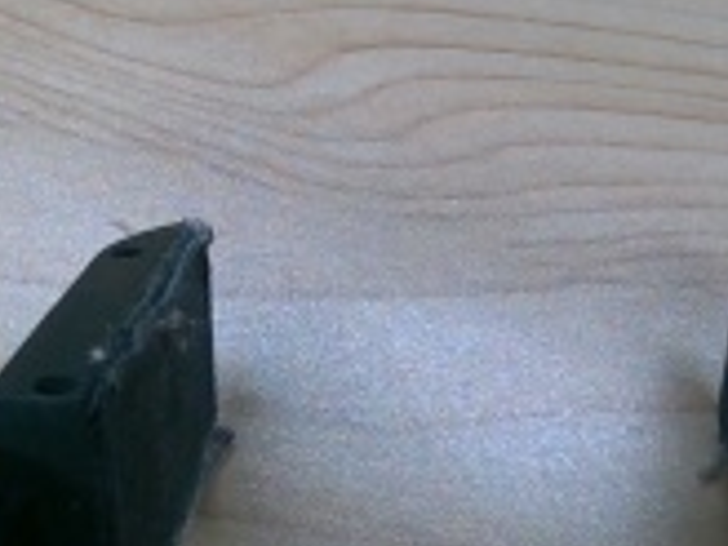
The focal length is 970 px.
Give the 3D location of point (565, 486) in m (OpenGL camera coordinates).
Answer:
(0.022, -0.023, -0.103)

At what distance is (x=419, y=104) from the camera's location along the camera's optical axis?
0.128m

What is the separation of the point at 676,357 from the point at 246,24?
0.073 meters

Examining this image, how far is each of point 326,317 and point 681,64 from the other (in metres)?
0.061

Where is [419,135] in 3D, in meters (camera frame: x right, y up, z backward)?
(0.007, 0.018, -0.126)

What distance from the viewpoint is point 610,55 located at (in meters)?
0.132

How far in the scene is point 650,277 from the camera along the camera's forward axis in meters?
0.115

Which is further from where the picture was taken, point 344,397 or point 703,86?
point 703,86

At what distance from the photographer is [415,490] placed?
0.339 ft

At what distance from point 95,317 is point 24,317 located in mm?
43

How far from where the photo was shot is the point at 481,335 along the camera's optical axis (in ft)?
0.367

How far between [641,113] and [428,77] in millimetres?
29

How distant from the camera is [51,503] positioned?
0.067 metres

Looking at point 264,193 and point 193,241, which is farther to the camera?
point 264,193

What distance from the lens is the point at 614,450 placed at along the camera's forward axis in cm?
10.5

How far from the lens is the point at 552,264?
0.116 m

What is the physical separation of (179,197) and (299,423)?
3.4 centimetres

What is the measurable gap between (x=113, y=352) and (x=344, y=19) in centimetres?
7.8

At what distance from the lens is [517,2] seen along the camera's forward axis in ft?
0.448

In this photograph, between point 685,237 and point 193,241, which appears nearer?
point 193,241

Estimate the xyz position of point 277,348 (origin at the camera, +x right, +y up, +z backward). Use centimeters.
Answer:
(-1.0, -0.9, -11.1)
